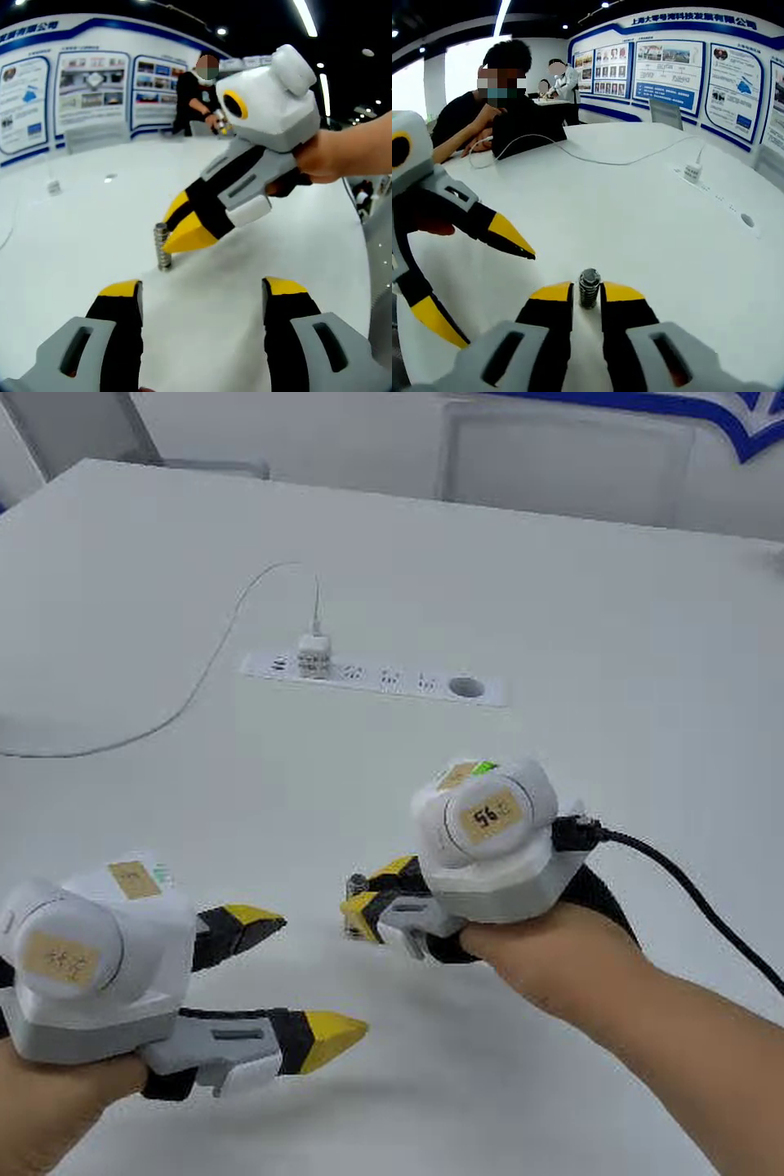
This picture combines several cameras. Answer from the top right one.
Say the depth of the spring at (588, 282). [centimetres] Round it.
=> 11
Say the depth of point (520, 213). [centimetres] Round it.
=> 24
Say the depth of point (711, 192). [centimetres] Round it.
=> 32
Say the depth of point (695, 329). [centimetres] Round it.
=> 11
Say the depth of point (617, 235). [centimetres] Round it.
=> 21
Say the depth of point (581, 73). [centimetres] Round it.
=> 334
